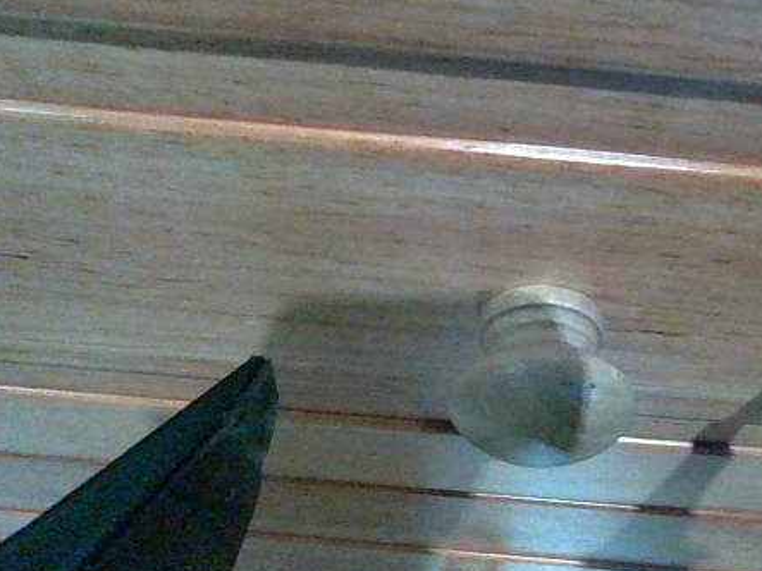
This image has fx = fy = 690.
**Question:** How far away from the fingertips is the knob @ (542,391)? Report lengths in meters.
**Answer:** Something like 0.014 m.

